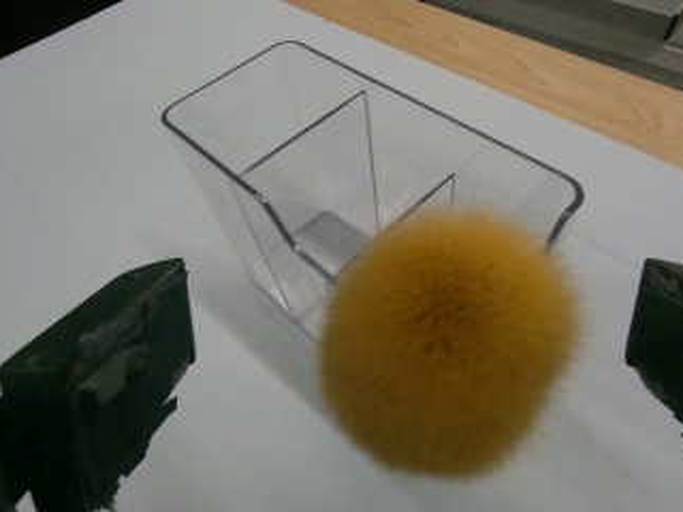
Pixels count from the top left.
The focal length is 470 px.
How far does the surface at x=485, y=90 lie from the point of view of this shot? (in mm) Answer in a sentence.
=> From the lens, the surface at x=485, y=90 is about 311 millimetres away.
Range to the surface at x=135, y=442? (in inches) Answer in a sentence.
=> Seen from the camera, the surface at x=135, y=442 lies at a depth of 3 inches.
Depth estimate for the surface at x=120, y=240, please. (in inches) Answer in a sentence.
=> The z-distance from the camera to the surface at x=120, y=240 is 11 inches.
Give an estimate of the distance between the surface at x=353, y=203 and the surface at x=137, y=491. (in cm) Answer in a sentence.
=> Between the surface at x=353, y=203 and the surface at x=137, y=491, the distance is 15 centimetres.
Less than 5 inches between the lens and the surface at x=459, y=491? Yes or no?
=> no
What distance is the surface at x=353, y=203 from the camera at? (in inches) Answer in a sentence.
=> The camera sees the surface at x=353, y=203 at a depth of 8 inches.
